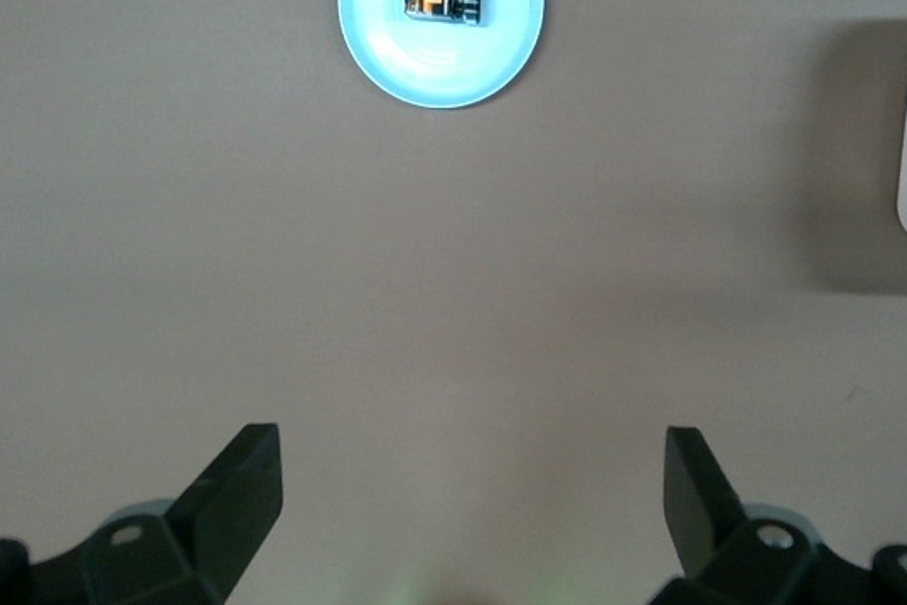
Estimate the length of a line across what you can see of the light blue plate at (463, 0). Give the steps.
Actual size ≈ 18.4 cm
Edges: (339, 0), (543, 0)
Size in pixels = 543 - 339 = 204 px
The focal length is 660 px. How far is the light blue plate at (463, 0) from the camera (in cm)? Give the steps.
Distance from the camera = focal length · actual size / size in pixels = 660 · 18.4 / 204 = 59.5 cm
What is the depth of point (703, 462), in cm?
13.1
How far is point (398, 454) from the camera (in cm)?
67.0
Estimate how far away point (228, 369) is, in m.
0.662
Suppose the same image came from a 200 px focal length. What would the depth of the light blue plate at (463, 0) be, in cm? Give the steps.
Distance from the camera = focal length · actual size / size in pixels = 200 · 18.4 / 204 = 18.0 cm
